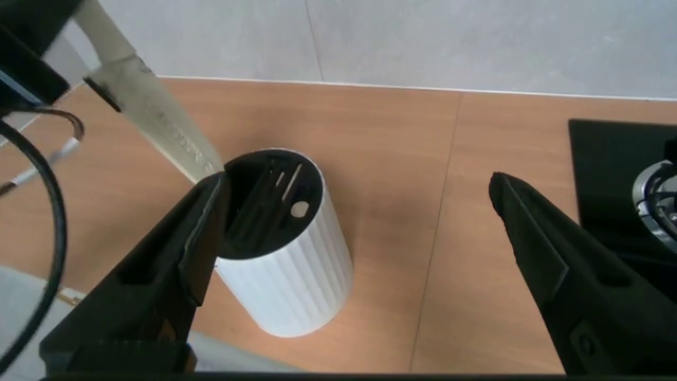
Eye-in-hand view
How far is the spot at <409, 351> beyond the spot at <113, 296> as seen from the camera, in cm?
The spot at <409, 351> is farther by 35.0 cm.

which is deeper the spot at <402, 147> or the spot at <106, 167>
I'd go with the spot at <106, 167>.

Could you check if the spot at <316, 127> is closer to the camera than 100 cm?
Yes

Could you check if the spot at <498, 341> is closer to the camera than 90 cm?
Yes

what depth is the spot at <553, 127> at
In cm, please.
Somewhere near 63.6 cm.

